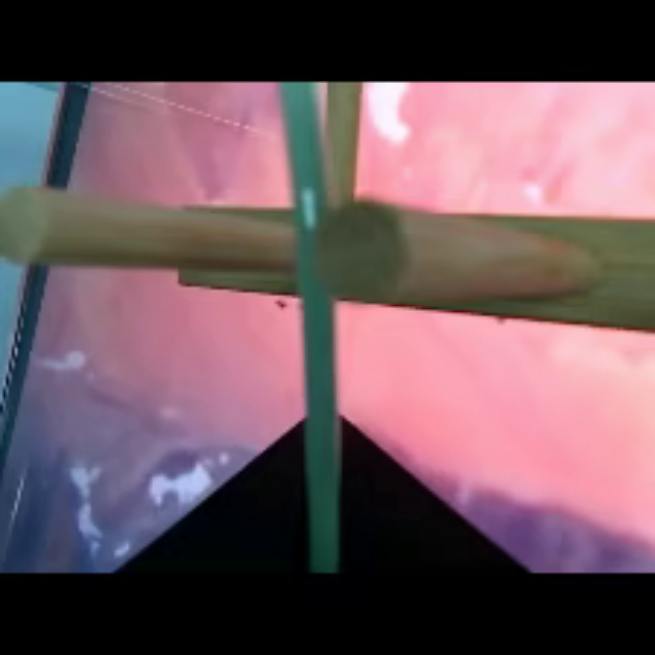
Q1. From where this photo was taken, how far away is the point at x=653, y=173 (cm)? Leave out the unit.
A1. 14.2

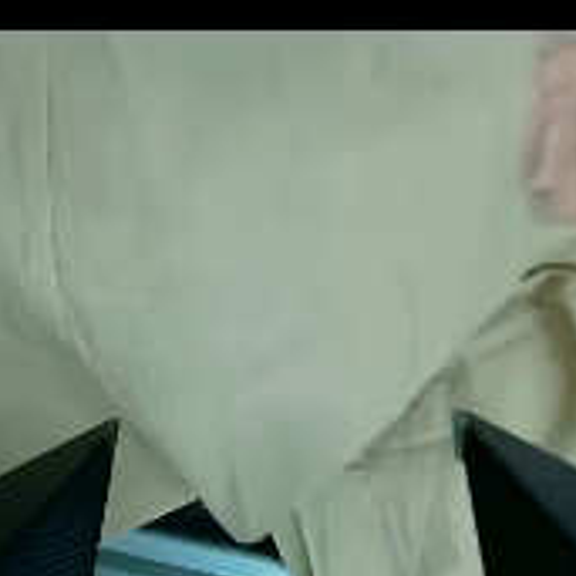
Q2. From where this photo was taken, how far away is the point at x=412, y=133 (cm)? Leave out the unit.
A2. 29.6

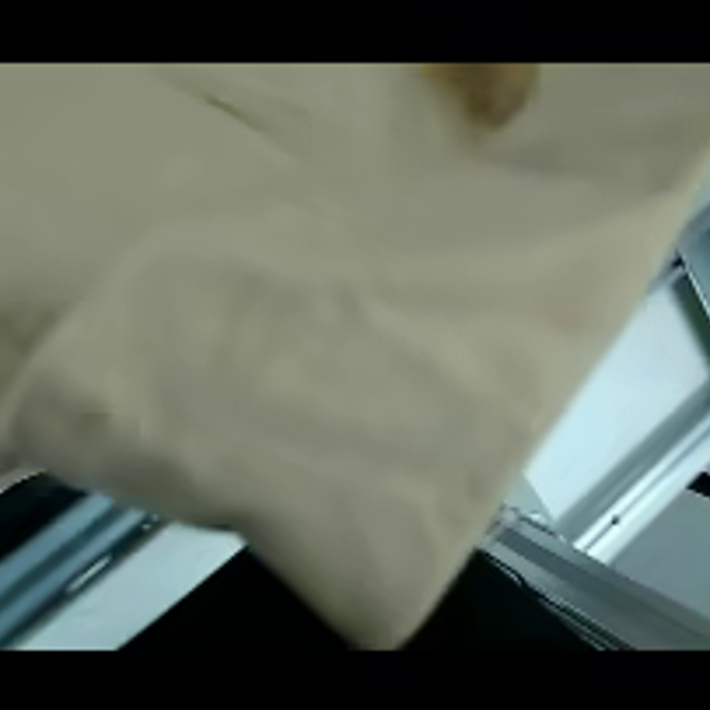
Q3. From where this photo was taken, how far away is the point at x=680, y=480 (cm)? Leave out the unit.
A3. 62.4

